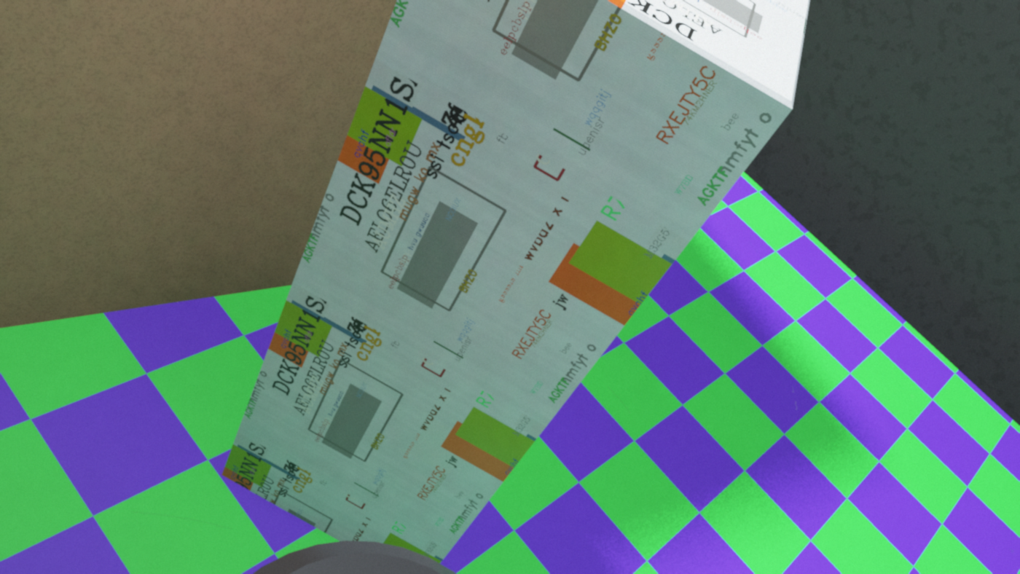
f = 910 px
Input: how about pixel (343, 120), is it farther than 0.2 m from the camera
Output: Yes.
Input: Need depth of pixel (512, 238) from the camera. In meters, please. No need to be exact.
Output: Approximately 0.19 m.
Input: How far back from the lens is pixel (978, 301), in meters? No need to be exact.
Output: Approximately 0.54 m.
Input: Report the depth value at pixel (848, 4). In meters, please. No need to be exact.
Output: Approximately 0.54 m.
